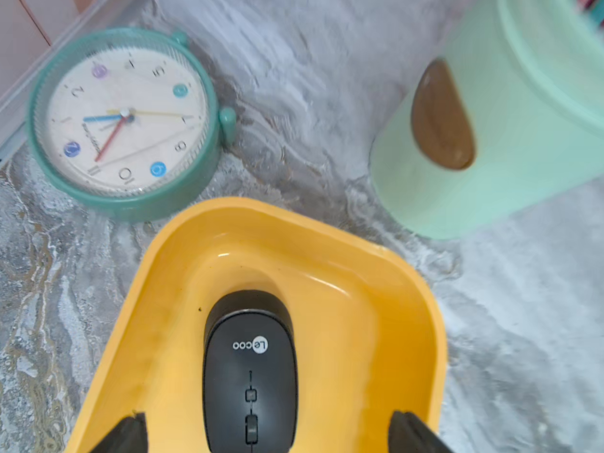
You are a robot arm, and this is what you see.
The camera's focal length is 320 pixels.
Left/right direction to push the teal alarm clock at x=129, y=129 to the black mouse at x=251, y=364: right.
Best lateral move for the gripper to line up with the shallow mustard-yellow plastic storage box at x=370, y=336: right.
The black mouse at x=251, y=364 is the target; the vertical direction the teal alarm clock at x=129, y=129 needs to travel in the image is down.
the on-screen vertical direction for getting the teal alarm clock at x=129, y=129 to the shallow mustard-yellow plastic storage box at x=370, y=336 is down
